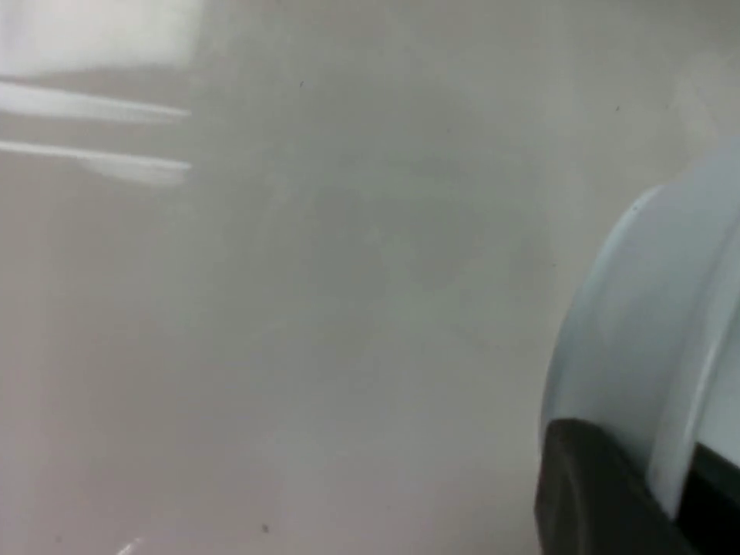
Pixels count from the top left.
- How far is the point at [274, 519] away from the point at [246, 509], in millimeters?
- My estimate is 9 mm.
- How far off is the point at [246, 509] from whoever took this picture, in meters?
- The camera is 0.196 m from the point at [246, 509].
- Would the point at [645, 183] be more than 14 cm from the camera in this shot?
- yes
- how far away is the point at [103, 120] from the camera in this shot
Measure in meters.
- Close to 0.213 m.
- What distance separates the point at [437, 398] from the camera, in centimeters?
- Roughly 22.7 cm from the viewpoint.
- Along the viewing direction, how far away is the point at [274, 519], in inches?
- Approximately 7.8 in.
